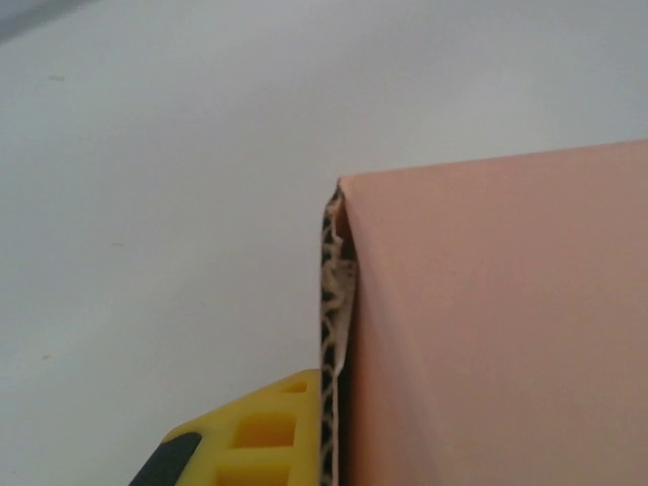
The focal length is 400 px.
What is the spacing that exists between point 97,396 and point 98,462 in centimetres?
3.8

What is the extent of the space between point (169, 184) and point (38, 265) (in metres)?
0.103

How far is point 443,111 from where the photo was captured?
1.094ft

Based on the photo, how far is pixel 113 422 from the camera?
0.810 feet

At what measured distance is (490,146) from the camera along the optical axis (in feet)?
1.079

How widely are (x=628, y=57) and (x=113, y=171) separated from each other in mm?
465

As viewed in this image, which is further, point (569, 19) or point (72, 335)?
point (569, 19)

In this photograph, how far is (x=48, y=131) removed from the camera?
0.969 feet

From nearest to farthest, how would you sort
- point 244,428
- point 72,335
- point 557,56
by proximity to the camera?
point 244,428 → point 72,335 → point 557,56

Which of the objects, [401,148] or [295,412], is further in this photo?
[401,148]

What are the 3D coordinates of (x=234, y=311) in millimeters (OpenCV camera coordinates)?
(-59, 47, 272)

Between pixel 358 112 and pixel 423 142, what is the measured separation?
5.8 centimetres

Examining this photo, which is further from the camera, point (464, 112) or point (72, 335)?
point (464, 112)

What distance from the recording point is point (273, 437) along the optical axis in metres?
0.073

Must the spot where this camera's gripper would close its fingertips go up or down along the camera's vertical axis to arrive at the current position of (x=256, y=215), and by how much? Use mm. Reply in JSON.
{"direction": "up", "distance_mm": 55}

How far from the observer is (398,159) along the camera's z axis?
0.317 meters

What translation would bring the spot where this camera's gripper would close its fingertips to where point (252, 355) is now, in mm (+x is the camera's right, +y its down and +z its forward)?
(-48, 41, 173)

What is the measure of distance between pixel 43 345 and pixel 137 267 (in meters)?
0.075

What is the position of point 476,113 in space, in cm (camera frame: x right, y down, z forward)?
(13.2, -11.0, 33.6)

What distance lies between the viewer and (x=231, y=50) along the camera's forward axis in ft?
1.082

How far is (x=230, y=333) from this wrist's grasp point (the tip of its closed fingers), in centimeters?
18.8

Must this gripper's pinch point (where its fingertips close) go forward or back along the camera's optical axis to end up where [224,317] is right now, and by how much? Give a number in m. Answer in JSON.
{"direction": "forward", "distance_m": 0.178}

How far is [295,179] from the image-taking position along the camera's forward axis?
0.995 ft

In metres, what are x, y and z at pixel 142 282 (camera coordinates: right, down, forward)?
(-0.123, 0.027, 0.272)

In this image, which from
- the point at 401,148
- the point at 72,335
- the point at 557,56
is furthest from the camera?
the point at 557,56

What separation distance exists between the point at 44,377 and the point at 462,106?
369mm

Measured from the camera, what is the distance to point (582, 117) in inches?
13.65
